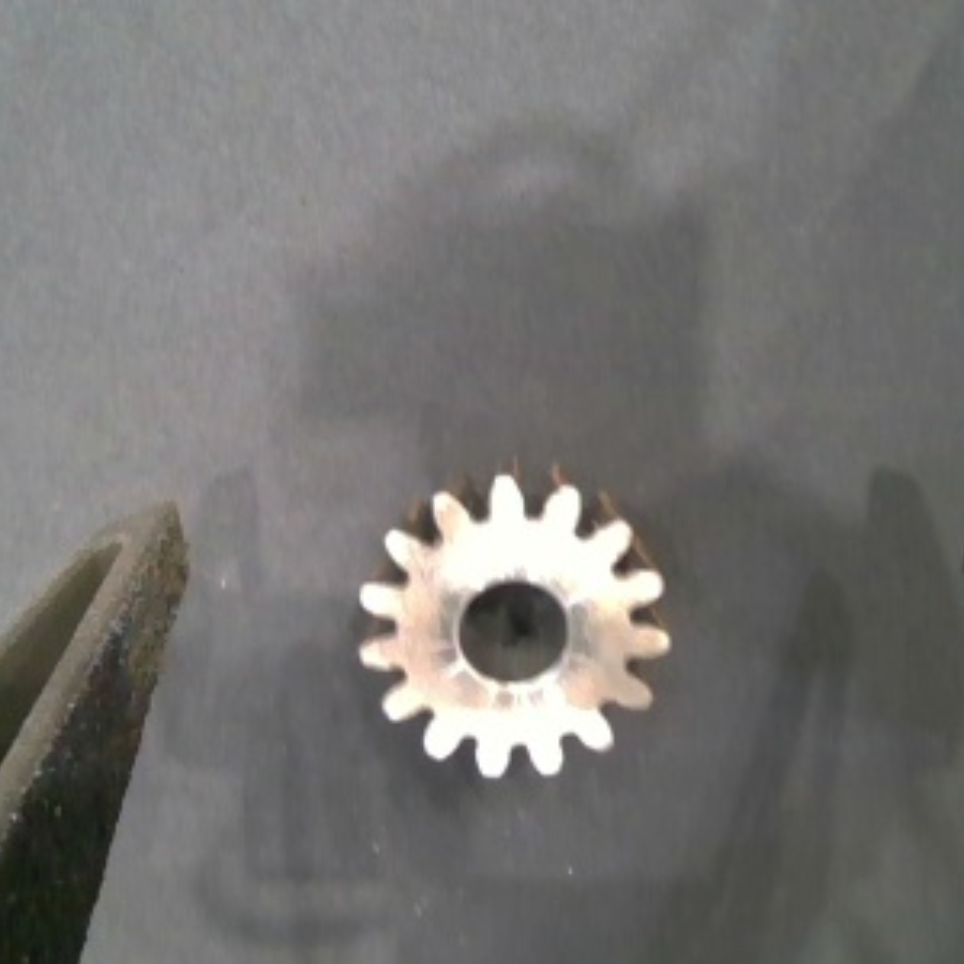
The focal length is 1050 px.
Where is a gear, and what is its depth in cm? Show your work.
Location: (512, 580)
Opposite edges: (514, 477), (514, 750)
Span in pixels = 750 - 477 = 273 px
Physical span ≈ 4.2 cm
Depth = focal length · physical span / span in pixels = 1050 · 4.2 / 273 = 16.2 cm
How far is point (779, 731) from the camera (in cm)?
17.2
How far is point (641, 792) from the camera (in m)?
0.17
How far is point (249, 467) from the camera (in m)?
0.16
